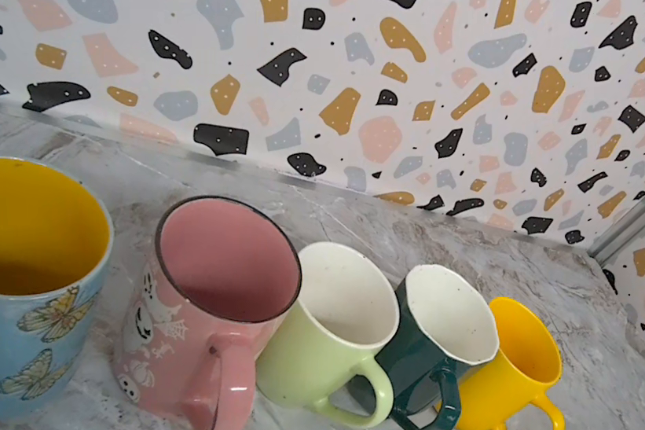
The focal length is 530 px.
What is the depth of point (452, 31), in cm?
53.9
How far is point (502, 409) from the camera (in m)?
0.45
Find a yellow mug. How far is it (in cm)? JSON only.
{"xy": [514, 379], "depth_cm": 41.9}
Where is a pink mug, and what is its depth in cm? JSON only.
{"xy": [220, 284], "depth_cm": 36.1}
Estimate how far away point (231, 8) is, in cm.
45.9
